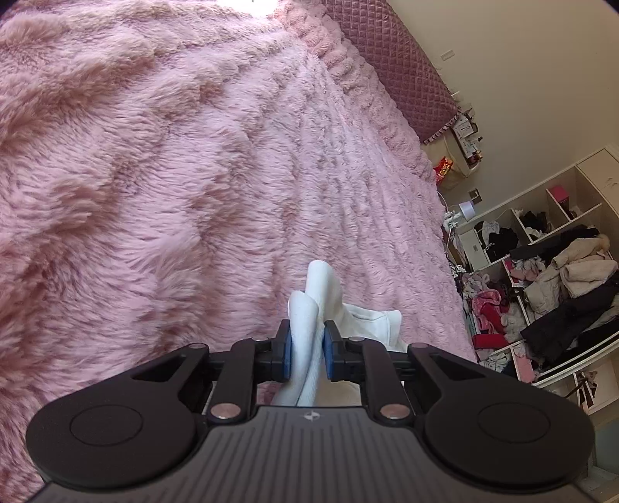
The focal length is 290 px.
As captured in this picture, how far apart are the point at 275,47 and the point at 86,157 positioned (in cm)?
61.4

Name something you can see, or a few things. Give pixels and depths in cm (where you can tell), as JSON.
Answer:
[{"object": "white garment", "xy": [321, 306]}, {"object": "quilted purple headboard", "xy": [391, 66], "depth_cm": 134.7}, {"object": "fluffy pink blanket", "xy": [174, 174], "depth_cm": 16.1}]

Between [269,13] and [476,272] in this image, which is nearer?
[269,13]

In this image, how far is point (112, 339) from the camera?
9.4 cm

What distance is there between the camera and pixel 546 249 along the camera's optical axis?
74.80 inches

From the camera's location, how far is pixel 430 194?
4.353 feet

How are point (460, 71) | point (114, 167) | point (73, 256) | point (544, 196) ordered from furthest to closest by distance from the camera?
1. point (544, 196)
2. point (460, 71)
3. point (114, 167)
4. point (73, 256)

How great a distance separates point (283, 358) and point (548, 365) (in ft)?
7.560

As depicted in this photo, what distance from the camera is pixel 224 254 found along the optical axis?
0.174m

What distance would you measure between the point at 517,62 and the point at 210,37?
2.270 meters

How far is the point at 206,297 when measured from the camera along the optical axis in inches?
5.76

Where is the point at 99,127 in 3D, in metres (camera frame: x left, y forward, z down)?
(0.123, 0.121, -0.076)

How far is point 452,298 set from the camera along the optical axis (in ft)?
2.586

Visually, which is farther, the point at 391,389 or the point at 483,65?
the point at 483,65

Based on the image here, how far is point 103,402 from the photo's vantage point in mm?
54

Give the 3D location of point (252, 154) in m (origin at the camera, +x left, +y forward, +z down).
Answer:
(0.054, 0.255, -0.097)

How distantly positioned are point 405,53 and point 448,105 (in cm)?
45.1

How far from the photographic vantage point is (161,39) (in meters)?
0.200
